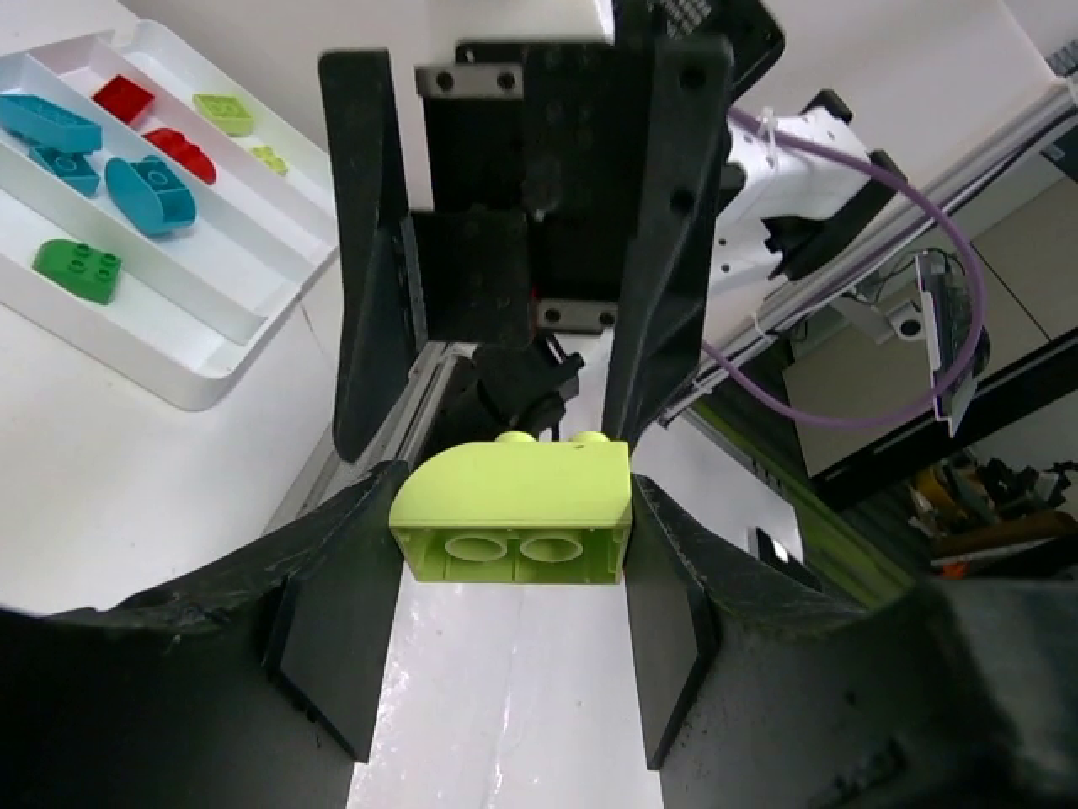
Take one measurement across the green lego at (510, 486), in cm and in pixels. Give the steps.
Physical span ~ 3.3 cm
Opposite edges: (510, 433), (510, 582)
Span in pixels = 582 - 433 = 149 px
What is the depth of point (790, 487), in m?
3.326
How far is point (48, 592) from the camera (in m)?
0.349
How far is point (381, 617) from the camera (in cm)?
12.5
